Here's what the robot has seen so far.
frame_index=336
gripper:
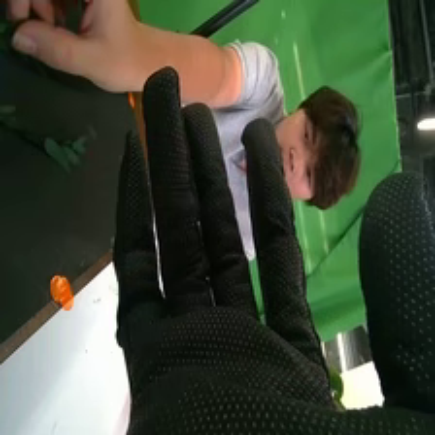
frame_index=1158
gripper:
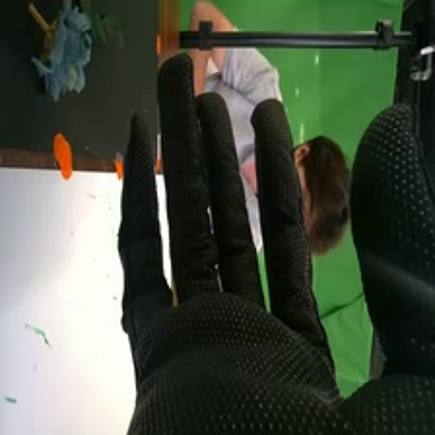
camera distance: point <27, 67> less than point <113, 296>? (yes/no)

yes

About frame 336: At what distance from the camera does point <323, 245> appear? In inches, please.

roughly 51.4 inches

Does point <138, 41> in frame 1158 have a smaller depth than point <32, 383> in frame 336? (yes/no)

no

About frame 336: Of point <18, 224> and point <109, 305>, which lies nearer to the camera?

point <18, 224>

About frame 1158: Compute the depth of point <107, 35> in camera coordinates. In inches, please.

roughly 8.6 inches

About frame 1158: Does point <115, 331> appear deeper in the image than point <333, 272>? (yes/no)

no

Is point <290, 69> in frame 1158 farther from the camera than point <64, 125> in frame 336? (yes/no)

yes

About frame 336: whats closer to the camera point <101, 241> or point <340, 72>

point <101, 241>

